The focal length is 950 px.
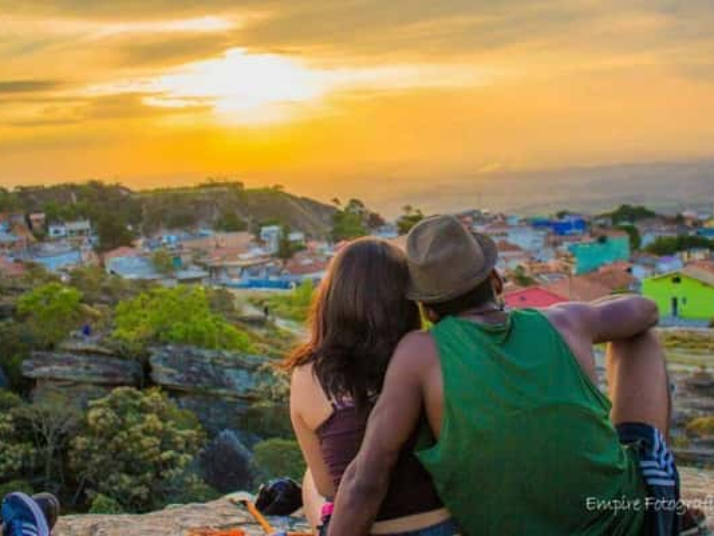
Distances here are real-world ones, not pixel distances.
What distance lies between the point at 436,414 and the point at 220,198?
59160 millimetres

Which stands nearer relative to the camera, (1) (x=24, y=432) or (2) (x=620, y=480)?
(2) (x=620, y=480)

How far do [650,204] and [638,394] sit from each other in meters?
47.9

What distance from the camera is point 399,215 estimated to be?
139ft

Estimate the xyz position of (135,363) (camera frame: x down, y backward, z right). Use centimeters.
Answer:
(137, -1367, -317)

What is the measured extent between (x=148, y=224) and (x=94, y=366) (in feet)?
139

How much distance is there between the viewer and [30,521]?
2.41m

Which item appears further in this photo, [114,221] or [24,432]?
[114,221]

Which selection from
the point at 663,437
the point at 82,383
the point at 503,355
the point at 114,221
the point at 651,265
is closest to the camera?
the point at 503,355

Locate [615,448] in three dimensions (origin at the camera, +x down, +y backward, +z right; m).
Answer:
(0.32, -1.71, 0.47)

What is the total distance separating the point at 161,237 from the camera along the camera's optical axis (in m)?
45.0

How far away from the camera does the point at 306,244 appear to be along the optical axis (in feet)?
135

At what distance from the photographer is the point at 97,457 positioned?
909 centimetres

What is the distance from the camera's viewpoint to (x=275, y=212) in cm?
6015

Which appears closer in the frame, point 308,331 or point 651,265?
point 308,331

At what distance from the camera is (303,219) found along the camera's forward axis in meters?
61.1

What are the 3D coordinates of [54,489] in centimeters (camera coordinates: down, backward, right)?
(219, -944, -299)

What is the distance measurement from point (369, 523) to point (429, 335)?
38 centimetres

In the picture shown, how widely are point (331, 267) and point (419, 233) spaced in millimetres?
213

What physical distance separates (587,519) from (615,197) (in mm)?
45877

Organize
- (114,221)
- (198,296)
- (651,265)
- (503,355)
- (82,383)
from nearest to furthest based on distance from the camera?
1. (503,355)
2. (82,383)
3. (198,296)
4. (651,265)
5. (114,221)

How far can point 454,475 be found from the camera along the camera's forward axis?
66.5 inches

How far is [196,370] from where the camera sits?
13293 millimetres
